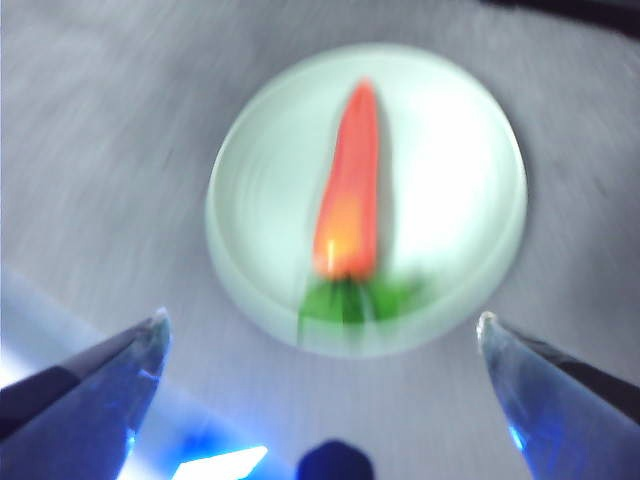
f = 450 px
Is the gripper pointing at the carrot at <350, 191> tightly enough, meaning within 30 millimeters? Format: JSON -> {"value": true}
Is the carrot at <350, 191> still farther away than 200 millimeters along the line the tool tip is pointing? Format: JSON -> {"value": false}
